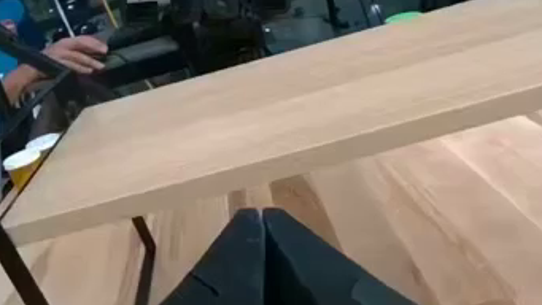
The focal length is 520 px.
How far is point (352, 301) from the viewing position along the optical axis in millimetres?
67

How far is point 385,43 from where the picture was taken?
36.8 centimetres

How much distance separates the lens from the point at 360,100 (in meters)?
0.280

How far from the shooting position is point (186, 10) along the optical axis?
21.79 inches

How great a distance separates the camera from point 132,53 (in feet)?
3.659

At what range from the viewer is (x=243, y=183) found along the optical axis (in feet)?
0.785

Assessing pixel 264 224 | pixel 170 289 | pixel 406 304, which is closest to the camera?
pixel 406 304

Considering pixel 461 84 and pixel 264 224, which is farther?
pixel 461 84

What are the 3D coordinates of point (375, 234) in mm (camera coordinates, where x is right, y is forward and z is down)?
(82, 421, 65)

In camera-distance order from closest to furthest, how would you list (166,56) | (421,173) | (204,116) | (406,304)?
1. (406,304)
2. (204,116)
3. (421,173)
4. (166,56)

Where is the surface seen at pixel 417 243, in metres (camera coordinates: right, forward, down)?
(0.108, 0.398, 0.068)

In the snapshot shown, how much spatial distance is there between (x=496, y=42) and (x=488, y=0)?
0.364ft

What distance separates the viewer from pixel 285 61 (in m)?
0.393

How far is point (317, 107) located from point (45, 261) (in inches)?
14.03

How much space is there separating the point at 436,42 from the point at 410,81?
70 millimetres

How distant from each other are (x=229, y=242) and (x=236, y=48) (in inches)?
25.39

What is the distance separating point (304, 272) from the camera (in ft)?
0.250

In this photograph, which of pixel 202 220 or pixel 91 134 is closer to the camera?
pixel 91 134

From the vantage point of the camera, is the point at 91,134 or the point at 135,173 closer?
the point at 135,173

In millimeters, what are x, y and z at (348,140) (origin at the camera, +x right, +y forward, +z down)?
(35, 239, -6)

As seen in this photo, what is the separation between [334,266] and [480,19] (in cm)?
32.9

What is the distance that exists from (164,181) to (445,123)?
5.20 inches

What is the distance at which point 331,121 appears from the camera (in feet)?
0.855
